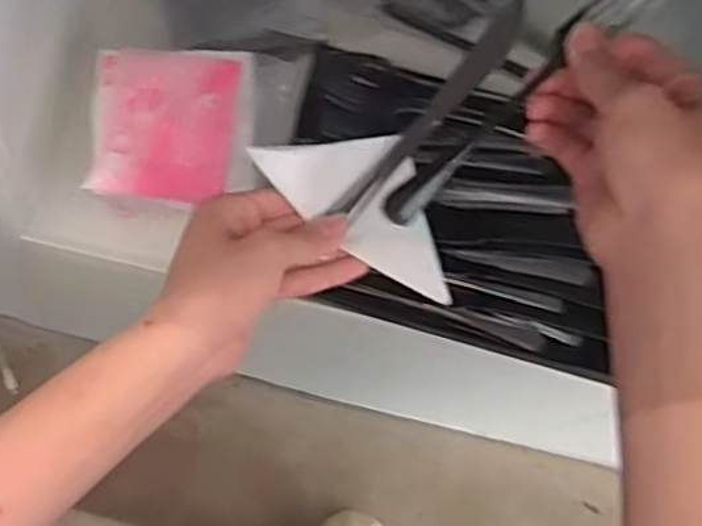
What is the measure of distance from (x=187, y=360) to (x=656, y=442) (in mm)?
224

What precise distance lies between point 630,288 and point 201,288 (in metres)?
0.211

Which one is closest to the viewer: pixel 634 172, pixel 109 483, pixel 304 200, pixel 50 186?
pixel 634 172

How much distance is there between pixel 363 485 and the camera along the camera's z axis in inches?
35.90

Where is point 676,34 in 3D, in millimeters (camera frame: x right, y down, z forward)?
(270, -197, 754)

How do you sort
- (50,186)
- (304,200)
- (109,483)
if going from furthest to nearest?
(109,483) → (50,186) → (304,200)

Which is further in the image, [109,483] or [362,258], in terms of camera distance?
[109,483]

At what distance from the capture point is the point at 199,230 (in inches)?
16.14

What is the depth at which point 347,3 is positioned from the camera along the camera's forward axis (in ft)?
2.145

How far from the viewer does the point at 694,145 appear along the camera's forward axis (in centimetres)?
40.7

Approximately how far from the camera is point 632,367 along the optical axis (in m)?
0.398

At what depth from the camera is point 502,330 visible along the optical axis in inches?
24.10

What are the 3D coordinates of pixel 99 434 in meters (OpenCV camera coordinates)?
(-0.129, 0.088, 0.355)

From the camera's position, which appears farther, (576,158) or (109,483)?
(109,483)

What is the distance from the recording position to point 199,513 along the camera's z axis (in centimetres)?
84.5

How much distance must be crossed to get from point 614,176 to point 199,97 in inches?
11.01

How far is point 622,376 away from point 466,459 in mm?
560

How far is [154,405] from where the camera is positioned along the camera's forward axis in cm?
37.1

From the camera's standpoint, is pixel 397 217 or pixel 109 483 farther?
pixel 109 483

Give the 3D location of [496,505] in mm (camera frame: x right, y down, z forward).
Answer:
(163, 294, 937)

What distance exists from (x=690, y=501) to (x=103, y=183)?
38.1cm

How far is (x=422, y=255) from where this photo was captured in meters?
0.458

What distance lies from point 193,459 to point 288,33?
0.497 meters
